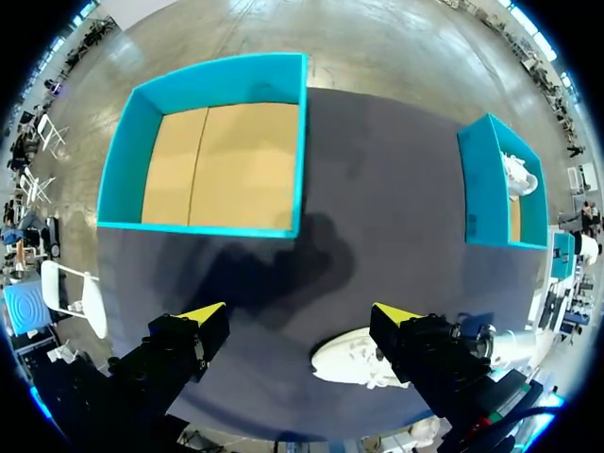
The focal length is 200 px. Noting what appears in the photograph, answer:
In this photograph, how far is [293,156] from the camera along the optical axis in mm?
361

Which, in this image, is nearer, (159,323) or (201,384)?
(159,323)

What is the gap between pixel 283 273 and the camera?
359 mm

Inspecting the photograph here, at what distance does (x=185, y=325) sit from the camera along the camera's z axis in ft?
0.238

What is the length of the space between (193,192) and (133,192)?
156 millimetres

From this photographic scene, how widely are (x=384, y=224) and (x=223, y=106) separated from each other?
1.412ft

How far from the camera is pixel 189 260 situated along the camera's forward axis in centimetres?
35.7

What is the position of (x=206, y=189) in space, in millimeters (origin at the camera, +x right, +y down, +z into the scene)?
(-185, -83, 358)

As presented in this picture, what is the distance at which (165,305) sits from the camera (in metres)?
0.355

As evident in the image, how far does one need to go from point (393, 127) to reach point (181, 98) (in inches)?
18.79

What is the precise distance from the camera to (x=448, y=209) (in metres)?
0.364

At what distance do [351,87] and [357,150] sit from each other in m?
1.223

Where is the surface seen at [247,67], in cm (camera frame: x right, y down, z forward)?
(-9.2, -28.7, 25.3)

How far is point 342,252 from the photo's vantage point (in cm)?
36.0

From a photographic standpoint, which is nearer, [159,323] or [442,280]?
[159,323]

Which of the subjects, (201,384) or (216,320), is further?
(201,384)

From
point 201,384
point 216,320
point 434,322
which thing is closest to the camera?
point 434,322

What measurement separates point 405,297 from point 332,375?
0.214 m

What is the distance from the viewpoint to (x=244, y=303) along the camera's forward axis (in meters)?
0.357

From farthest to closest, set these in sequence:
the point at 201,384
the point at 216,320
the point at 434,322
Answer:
the point at 201,384, the point at 216,320, the point at 434,322

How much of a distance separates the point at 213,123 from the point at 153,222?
10.03 inches

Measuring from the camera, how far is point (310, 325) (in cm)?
35.7

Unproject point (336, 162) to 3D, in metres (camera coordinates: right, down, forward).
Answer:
(0.070, -0.132, 0.364)
